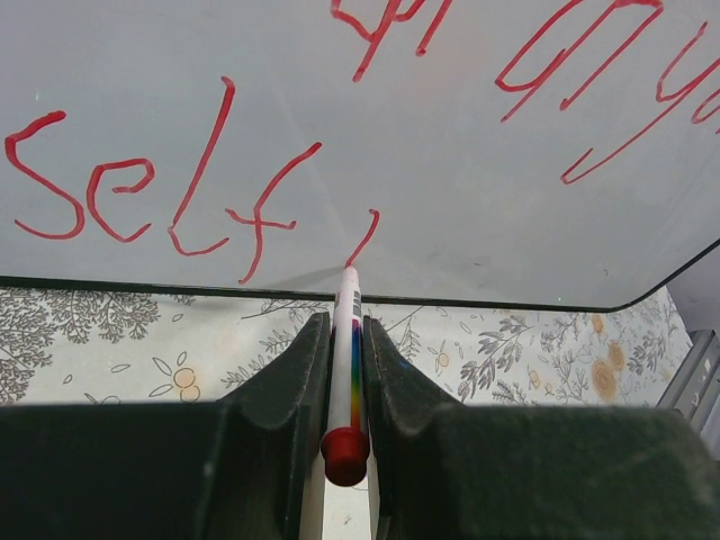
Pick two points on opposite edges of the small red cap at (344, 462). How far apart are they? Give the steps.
Real size ≈ 1.1 cm
Edges: (344, 428), (344, 486)
Size in pixels = 486 - 428 = 58 px
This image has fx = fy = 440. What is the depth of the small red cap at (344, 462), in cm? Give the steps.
Depth = focal length · real size / size in pixels = 440 · 1.1 / 58 = 8.3 cm
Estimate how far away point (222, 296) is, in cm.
22.4
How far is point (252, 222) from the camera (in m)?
0.172
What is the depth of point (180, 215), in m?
0.160
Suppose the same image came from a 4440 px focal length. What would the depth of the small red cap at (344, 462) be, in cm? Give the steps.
Depth = focal length · real size / size in pixels = 4440 · 1.1 / 58 = 84.2 cm
